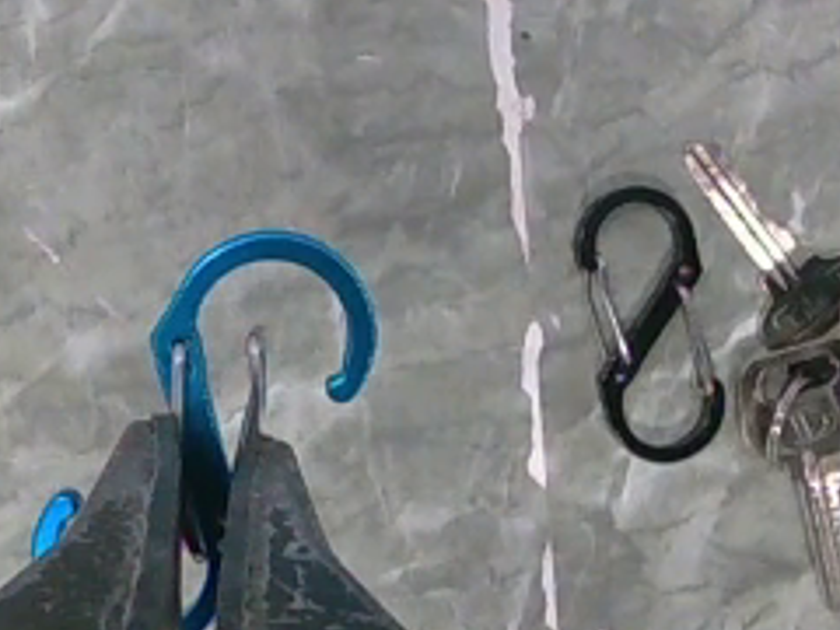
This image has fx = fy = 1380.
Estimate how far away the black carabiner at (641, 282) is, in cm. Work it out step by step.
Physical span ≈ 5.2 cm
Opposite edges: (624, 186), (673, 458)
Apparent span = √((673 - 624)² + (458 - 186)²) = 276 px
Distance from the camera = focal length · physical span / apparent span = 1380 · 5.2 / 276 = 26.0 cm
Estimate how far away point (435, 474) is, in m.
0.253
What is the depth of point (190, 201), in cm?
24.5
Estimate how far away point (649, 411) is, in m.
0.257
